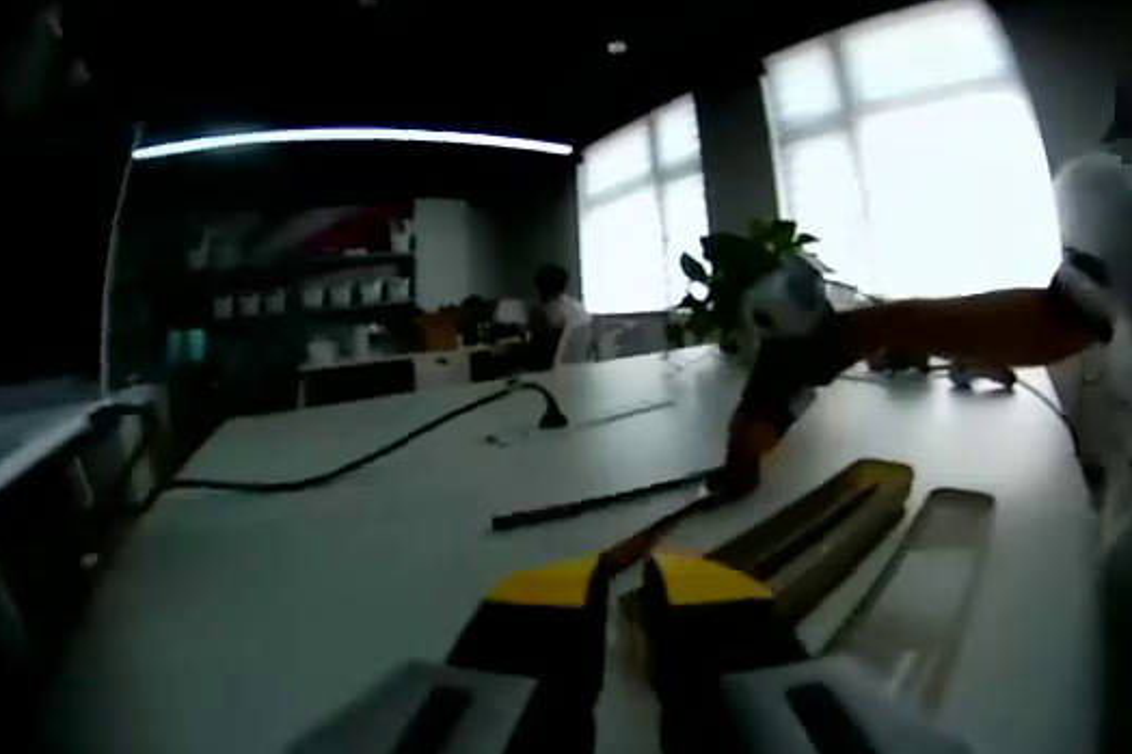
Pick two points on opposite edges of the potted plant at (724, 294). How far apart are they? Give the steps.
True span ≈ 36.6 cm
Edges: (692, 336), (784, 221)
Apparent span = √((784 − 692)² + (336 − 221)²) = 147 px
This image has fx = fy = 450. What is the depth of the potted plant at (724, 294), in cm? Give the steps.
Depth = focal length × true span / apparent span = 450 × 36.6 / 147 = 112.0 cm
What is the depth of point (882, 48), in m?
1.889
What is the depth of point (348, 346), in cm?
262.6
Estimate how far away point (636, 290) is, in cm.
395.1
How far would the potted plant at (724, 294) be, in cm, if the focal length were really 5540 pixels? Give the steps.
Depth = focal length × true span / apparent span = 5540 × 36.6 / 147 = 1379.3 cm
